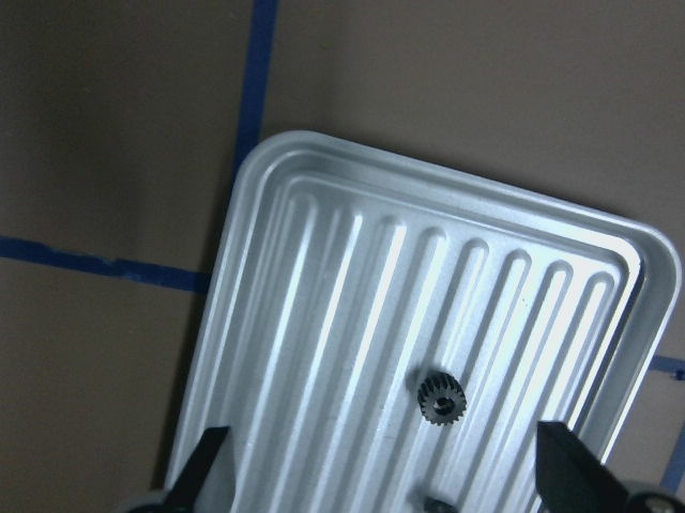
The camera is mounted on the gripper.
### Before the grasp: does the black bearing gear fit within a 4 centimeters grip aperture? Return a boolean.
True

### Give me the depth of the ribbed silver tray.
22.2 centimeters

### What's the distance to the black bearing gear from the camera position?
22.9 centimeters

